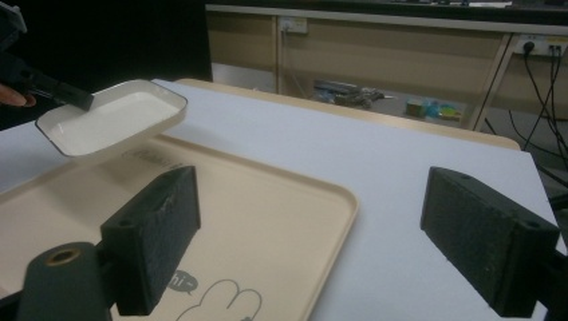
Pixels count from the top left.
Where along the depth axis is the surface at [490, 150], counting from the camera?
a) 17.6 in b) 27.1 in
a
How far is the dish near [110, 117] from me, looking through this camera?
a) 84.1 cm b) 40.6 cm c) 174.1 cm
b
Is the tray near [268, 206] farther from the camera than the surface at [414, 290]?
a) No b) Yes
b
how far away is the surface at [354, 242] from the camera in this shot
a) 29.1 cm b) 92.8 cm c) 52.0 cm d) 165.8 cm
a
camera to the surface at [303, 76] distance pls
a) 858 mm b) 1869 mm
b
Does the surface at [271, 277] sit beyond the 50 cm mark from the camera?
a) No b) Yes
a
